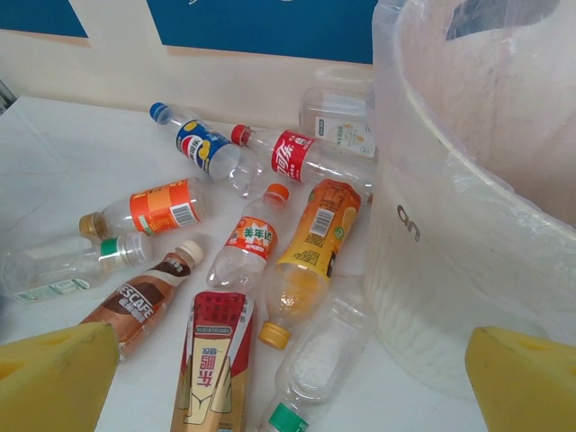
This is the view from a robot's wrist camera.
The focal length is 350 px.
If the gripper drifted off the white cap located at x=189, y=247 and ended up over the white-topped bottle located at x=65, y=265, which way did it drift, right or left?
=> Left.
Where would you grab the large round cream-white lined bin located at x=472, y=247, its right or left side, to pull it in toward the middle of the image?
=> Left.
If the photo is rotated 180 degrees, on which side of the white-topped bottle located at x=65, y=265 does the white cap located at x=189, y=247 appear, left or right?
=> Left.
